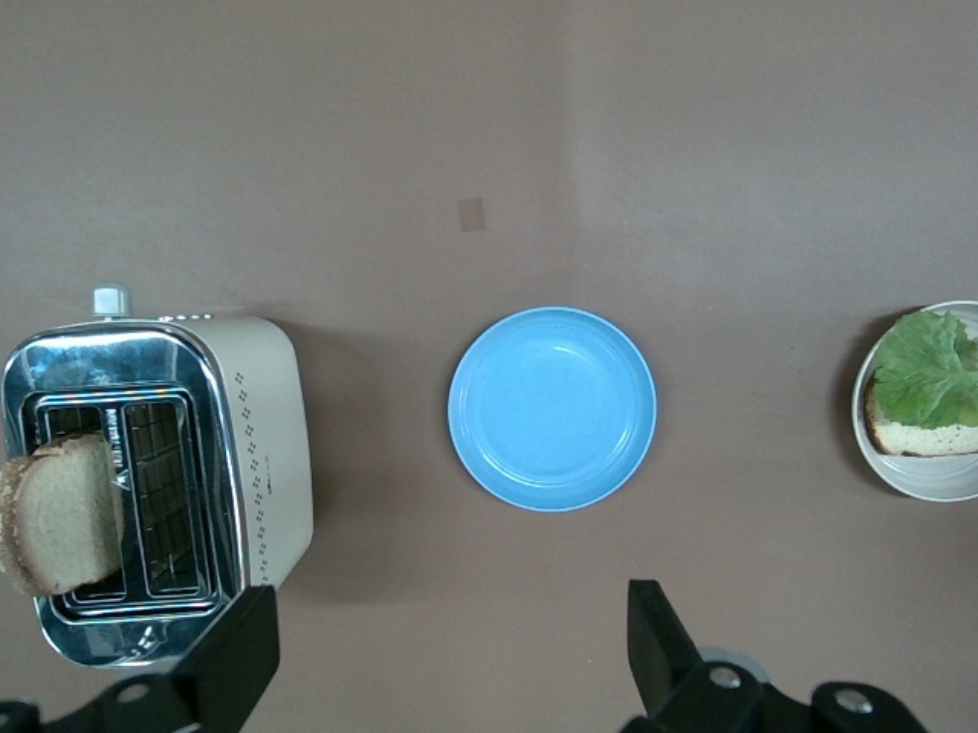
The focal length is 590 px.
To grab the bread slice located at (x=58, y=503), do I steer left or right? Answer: left
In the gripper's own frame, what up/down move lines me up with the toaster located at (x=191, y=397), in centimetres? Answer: 2.5 cm up
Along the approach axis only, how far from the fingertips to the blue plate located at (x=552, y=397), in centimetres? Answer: 41.8 cm
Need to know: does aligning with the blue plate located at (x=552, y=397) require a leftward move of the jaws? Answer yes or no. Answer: no
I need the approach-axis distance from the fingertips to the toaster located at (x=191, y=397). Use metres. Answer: 0.238 m
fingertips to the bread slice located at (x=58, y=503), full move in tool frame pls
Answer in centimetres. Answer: 27.6 cm left, 4.3 cm down and 21.7 cm forward
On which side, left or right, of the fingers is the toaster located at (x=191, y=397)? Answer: left
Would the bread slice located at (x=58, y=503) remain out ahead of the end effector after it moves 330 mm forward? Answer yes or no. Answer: no
